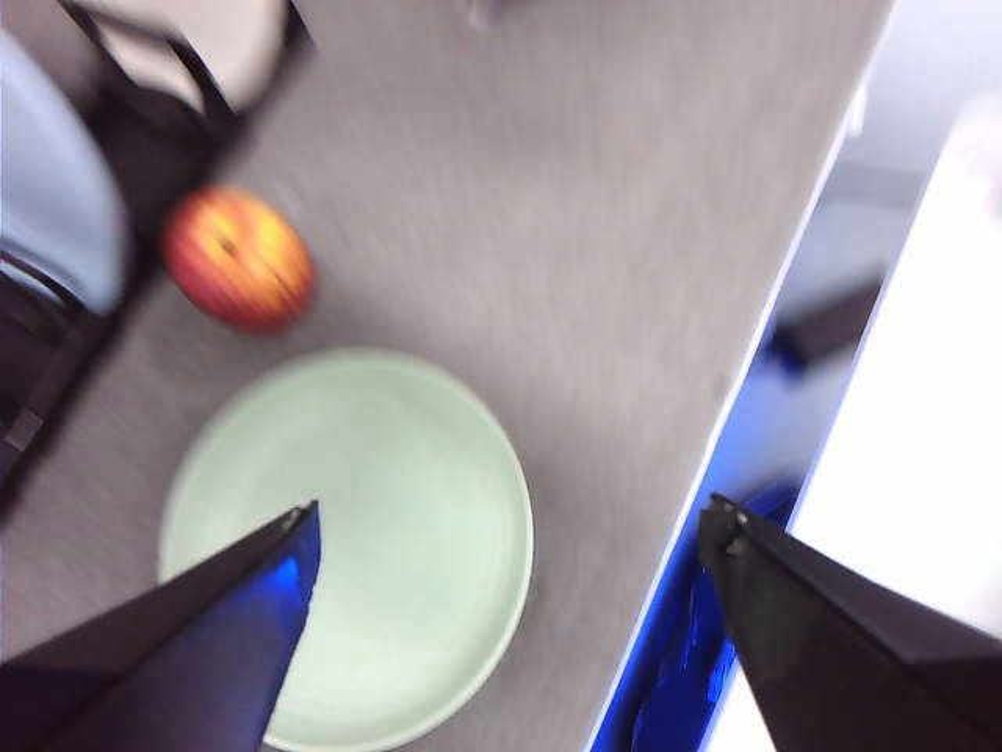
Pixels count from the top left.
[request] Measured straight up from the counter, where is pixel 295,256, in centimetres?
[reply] 4.5 cm
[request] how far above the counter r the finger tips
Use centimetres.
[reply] 26.1 cm
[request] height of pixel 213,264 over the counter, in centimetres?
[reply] 6.5 cm
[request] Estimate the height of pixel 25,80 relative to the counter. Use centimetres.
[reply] 16.2 cm
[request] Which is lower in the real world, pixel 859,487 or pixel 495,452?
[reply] Pixel 859,487
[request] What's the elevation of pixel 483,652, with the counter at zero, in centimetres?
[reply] 1.7 cm
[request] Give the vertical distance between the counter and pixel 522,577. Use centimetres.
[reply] 1.9 cm
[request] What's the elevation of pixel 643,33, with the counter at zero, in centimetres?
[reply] 0.0 cm
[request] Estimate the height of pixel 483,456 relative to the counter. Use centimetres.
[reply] 1.5 cm
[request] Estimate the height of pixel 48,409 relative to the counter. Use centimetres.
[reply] 1.6 cm
